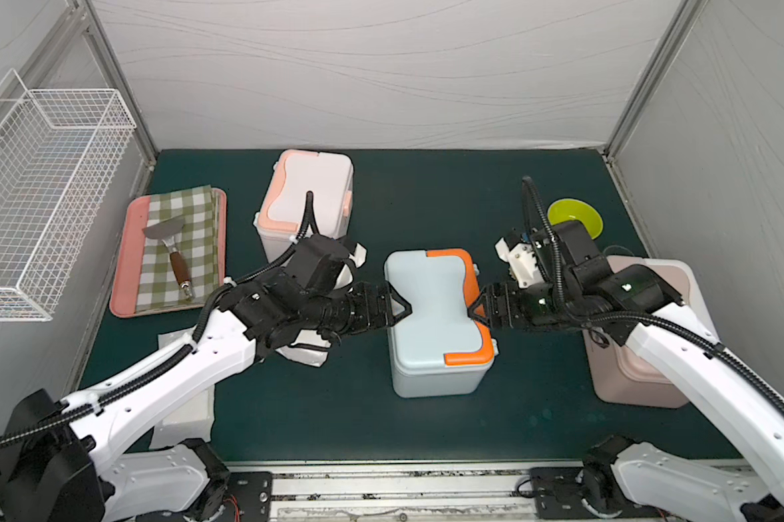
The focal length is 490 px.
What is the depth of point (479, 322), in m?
0.718
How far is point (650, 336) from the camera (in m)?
0.500
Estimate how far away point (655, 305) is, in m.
0.513
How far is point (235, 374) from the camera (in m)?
0.536
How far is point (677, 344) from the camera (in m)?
0.485
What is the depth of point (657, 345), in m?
0.493
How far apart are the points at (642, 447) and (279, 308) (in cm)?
52.5
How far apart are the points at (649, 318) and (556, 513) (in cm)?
43.3
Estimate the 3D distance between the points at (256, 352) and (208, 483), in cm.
23.7
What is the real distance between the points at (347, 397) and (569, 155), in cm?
83.0
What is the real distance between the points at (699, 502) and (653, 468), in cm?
7.3
